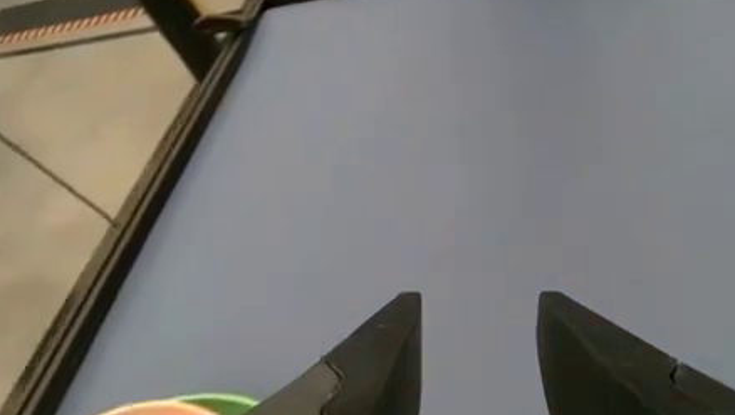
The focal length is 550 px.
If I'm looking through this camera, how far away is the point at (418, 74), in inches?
22.5
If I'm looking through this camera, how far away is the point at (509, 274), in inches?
14.7
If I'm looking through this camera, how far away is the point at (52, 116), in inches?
107.4
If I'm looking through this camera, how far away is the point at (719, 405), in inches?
2.2
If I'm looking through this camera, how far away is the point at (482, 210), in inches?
16.5
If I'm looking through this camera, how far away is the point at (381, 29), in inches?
25.8
